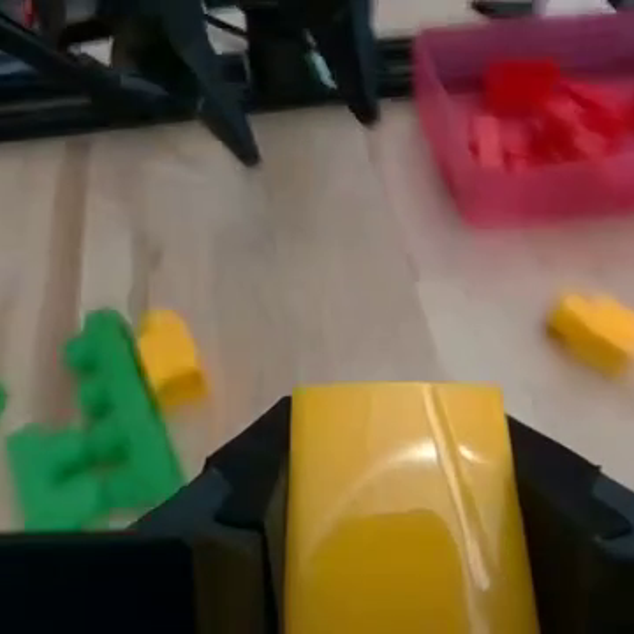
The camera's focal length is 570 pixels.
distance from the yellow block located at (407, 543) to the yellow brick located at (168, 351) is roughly 12 in
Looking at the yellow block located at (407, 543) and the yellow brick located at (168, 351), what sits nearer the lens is the yellow block.
